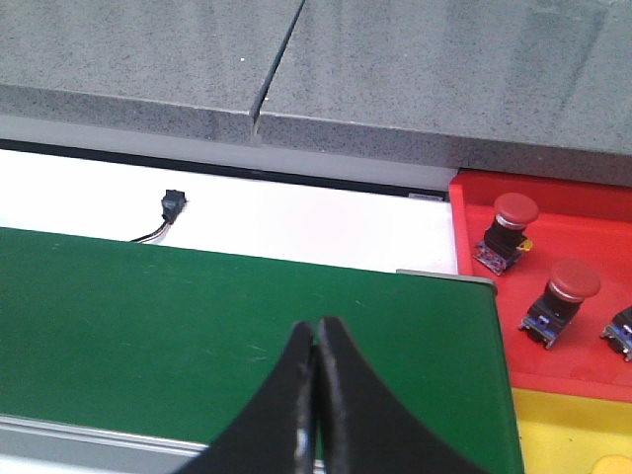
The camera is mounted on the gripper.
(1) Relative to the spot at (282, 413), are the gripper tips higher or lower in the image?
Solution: higher
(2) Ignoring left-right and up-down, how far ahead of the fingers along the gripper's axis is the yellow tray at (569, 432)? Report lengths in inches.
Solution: 7.7 inches
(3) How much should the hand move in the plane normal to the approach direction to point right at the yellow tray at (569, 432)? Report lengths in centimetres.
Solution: 18.8 centimetres right / 20.4 centimetres down
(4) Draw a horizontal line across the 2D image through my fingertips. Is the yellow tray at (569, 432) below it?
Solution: yes
